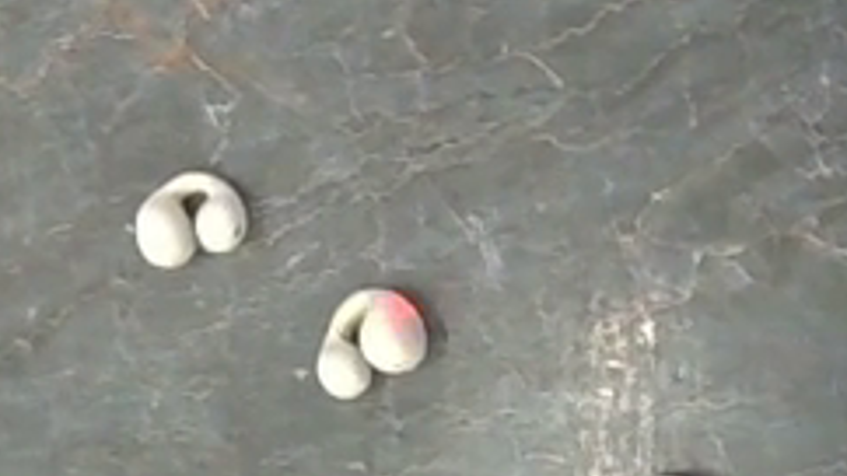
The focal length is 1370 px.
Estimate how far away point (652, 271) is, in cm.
29.1
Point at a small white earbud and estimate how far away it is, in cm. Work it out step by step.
Pixel: (194, 211)
Edge pixels: (138, 232), (243, 203)
Size in the image = sqrt((243 - 138)^2 + (232 - 203)^2) = 109 px
Physical size: about 2.7 cm
Distance from the camera = focal length * physical size / size in the image = 1370 * 2.7 / 109 = 33.9 cm
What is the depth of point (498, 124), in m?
0.306
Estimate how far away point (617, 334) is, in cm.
29.5
